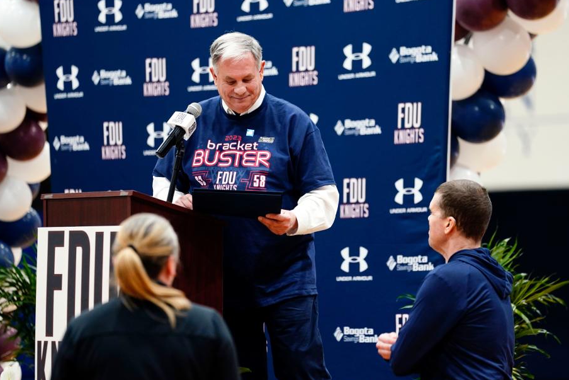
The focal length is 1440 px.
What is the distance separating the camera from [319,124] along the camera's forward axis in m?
10.6

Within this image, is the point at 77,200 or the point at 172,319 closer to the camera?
the point at 172,319

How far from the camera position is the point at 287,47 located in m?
10.8

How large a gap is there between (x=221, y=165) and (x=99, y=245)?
1.00 meters

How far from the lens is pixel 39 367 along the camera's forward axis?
487 cm

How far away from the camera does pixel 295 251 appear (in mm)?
5645

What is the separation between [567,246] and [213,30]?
4.91 metres

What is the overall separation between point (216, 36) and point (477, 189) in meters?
6.37

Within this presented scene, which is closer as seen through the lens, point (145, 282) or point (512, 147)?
point (145, 282)

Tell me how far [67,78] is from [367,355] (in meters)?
3.51

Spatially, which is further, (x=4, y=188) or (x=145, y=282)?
(x=4, y=188)

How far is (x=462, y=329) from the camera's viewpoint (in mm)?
4681

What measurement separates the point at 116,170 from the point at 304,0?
2123mm

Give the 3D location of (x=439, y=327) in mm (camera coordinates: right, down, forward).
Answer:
(501, 443, 4642)

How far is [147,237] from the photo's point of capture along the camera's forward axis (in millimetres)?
3336

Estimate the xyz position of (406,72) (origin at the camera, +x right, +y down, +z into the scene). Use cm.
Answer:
(86, -83, 1015)

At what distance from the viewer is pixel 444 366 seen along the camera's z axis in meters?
4.70

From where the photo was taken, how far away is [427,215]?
396 inches

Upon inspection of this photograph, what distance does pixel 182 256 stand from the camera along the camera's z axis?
492cm

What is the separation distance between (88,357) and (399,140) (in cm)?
701

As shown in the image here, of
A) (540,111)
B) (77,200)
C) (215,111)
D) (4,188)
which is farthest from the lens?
(540,111)

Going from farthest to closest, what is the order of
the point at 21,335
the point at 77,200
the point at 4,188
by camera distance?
the point at 4,188, the point at 21,335, the point at 77,200

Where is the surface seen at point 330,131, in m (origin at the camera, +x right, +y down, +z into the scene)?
(0.33, -0.43, 10.54)
